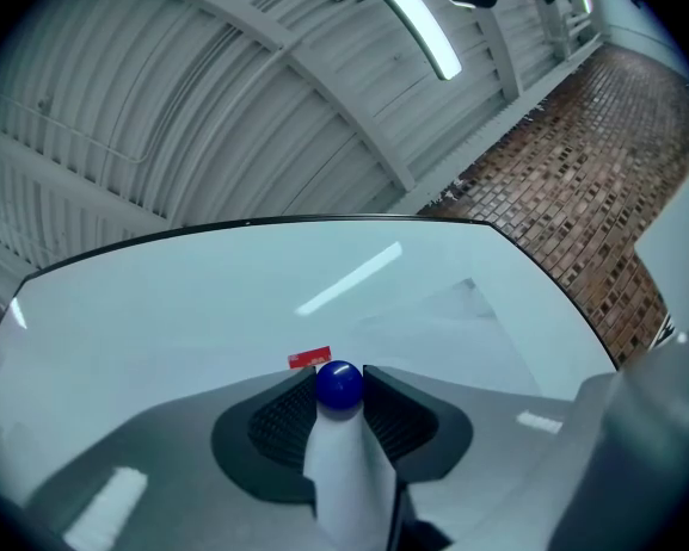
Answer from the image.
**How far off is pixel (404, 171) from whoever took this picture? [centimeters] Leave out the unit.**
132.0

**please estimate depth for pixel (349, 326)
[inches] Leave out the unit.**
5.2

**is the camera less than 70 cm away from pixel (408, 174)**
no

